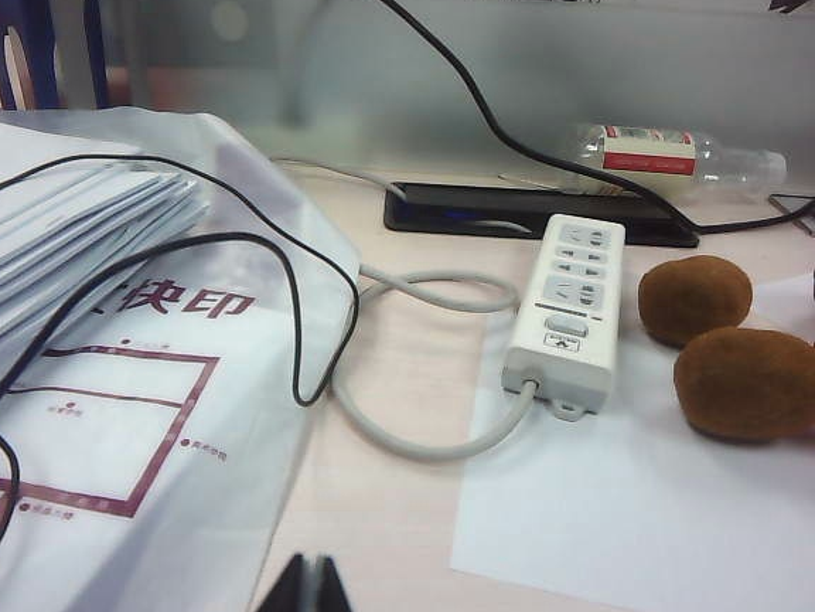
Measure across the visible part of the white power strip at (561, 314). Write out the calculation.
True size ~ 5.4 cm
Opposite edges: (522, 304), (617, 328)
Size in the image = sqrt((617 - 522)**2 + (328 - 304)**2) = 98 px
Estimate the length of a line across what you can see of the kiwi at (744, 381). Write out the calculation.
True size ~ 5.5 cm
Opposite edges: (744, 329), (744, 439)
Size in the image = 439 - 329 = 110 px
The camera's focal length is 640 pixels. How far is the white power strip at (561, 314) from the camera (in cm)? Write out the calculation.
Distance from the camera = focal length * true size / size in the image = 640 * 5.4 / 98 = 35.3 cm
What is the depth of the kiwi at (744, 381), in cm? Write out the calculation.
Distance from the camera = focal length * true size / size in the image = 640 * 5.5 / 110 = 32.0 cm
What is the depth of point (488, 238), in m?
0.537
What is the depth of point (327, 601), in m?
0.083
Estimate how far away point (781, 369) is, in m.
0.306
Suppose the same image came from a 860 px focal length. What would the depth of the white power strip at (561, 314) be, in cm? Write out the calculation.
Distance from the camera = focal length * true size / size in the image = 860 * 5.4 / 98 = 47.4 cm
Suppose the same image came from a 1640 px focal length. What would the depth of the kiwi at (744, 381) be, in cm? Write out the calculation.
Distance from the camera = focal length * true size / size in the image = 1640 * 5.5 / 110 = 82.0 cm
